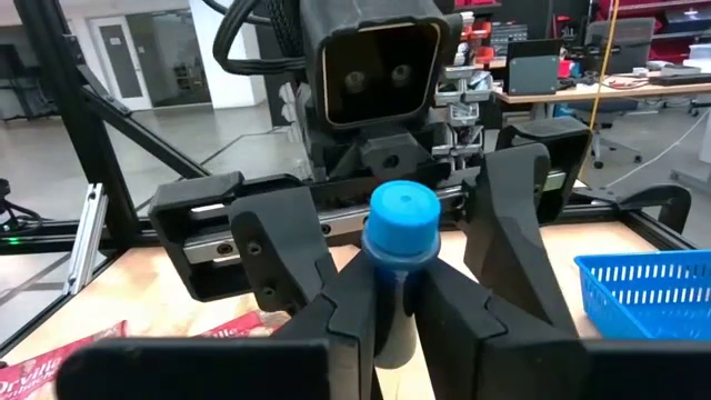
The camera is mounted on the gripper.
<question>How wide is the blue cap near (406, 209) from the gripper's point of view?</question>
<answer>16 millimeters.</answer>
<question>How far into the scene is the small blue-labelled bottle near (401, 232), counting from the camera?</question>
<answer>80 millimeters.</answer>
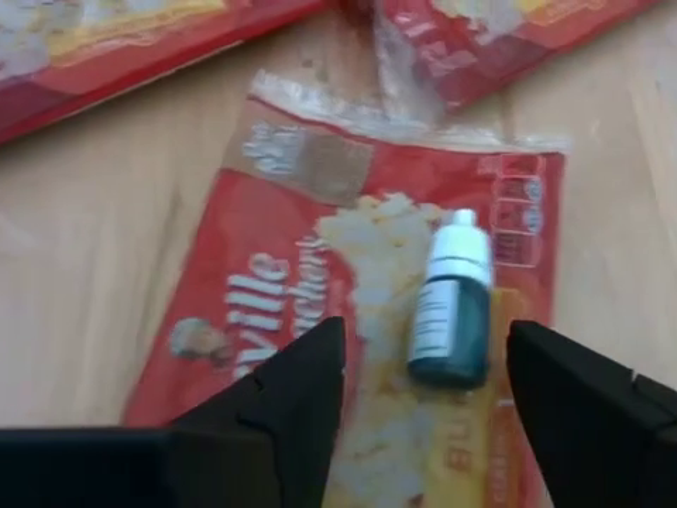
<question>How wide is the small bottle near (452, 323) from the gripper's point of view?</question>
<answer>16 millimeters.</answer>
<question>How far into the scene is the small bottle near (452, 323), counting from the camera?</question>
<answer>101 millimeters.</answer>
